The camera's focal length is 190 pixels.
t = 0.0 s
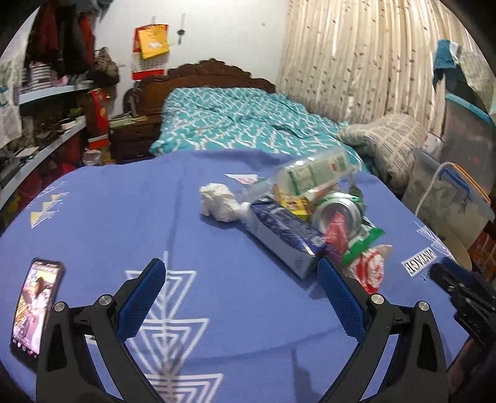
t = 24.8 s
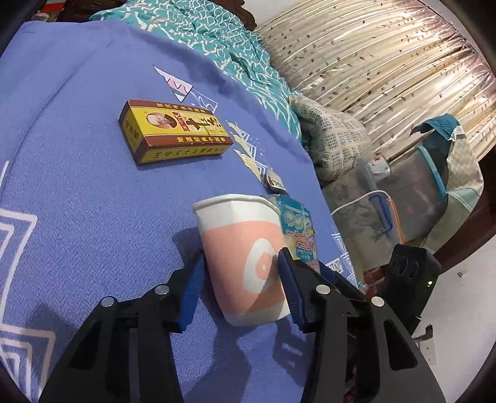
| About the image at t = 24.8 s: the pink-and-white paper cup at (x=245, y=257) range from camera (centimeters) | 11 |
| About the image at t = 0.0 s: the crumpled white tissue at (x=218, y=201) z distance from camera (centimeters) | 27 |
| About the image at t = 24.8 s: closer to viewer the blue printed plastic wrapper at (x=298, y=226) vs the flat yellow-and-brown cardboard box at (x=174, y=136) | flat yellow-and-brown cardboard box |
